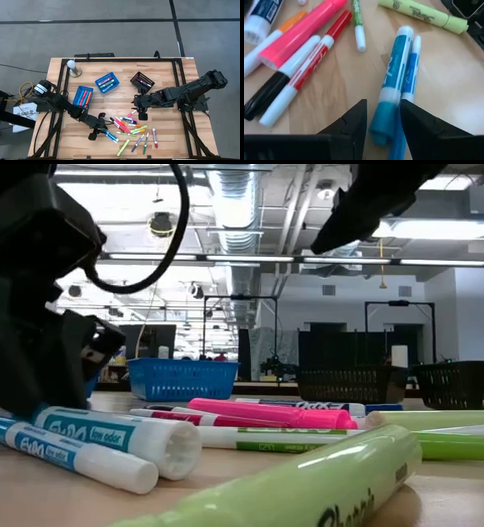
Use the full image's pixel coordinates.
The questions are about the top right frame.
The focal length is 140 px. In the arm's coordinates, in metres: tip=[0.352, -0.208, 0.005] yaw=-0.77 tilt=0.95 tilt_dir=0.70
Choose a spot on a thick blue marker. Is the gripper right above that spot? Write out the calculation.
Thick blue marker: pixel (390, 84)
Going straight down, the gripper lands at: (384, 106)
Offset right in the image ~ 0.005 m
Offset up in the image ~ 0.017 m
Image right, in the arm's axes = (cos(yaw), sin(yaw)) = (cos(-0.77), sin(-0.77)) = (0.718, -0.696)
Image up, in the arm's axes = (-sin(yaw), cos(yaw)) = (0.696, 0.718)
Move = offset right * image right + offset up * image up = 0.005 * (0.718, -0.696) + 0.017 * (0.696, 0.718) = (0.015, 0.009) m
Goal = tip + move = (0.352, -0.208) + (0.015, 0.009) = (0.367, -0.199) m
Distance to move = sqrt(0.015**2 + 0.009**2) = 0.017 m
Lined up (within 0.02 m)? 0.017 < 0.02, so yes
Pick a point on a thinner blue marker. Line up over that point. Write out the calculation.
Thinner blue marker: pixel (410, 76)
Going straight down, the gripper lands at: (384, 106)
Offset right in the image ~ 0.024 m
Offset up in the image ~ 0.030 m
Image right, in the arm's axes = (cos(yaw), sin(yaw)) = (cos(-0.77), sin(-0.77)) = (0.718, -0.696)
Image up, in the arm's axes = (-sin(yaw), cos(yaw)) = (0.696, 0.718)
Move = offset right * image right + offset up * image up = 0.024 * (0.718, -0.696) + 0.030 * (0.696, 0.718) = (0.038, 0.005) m
Goal = tip + move = (0.352, -0.208) + (0.038, 0.005) = (0.390, -0.203) m
Distance to move = sqrt(0.038**2 + 0.005**2) = 0.038 m
Lined up to begin with (within 0.02 m)? 0.038 >= 0.02, so no
